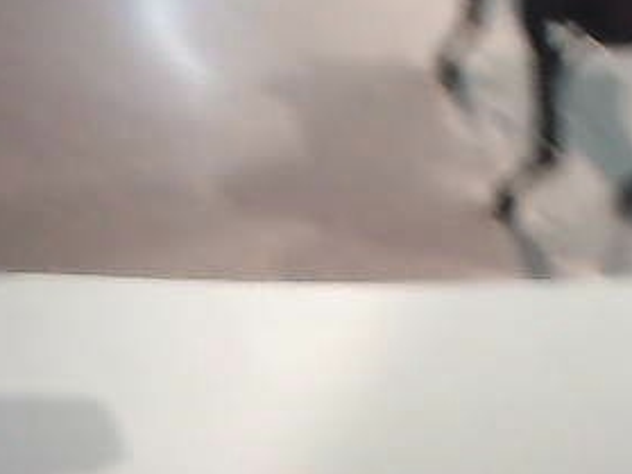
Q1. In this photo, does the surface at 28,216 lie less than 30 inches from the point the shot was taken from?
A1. No

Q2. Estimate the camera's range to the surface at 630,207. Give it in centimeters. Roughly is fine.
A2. 169 centimeters

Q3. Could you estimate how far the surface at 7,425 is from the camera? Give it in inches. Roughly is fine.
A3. 17 inches

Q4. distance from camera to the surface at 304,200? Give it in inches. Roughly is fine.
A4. 66 inches

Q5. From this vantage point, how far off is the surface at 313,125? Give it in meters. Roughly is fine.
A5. 1.85 meters

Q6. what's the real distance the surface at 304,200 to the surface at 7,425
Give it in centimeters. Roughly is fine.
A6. 127 centimeters

